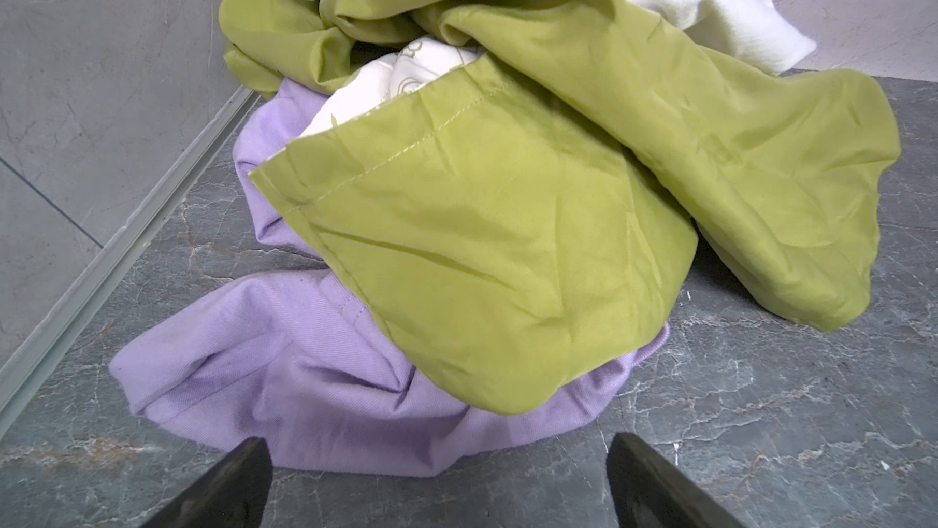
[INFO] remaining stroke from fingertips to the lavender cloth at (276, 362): 62 millimeters
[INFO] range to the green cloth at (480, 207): 112 millimeters
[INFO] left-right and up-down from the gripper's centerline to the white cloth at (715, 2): 135 millimeters right, then 118 millimeters up
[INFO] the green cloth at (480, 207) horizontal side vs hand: Right
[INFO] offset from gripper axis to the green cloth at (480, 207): 14 millimeters right, then 53 millimeters up
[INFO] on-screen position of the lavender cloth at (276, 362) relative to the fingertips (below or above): Above
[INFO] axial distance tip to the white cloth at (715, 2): 139 millimeters
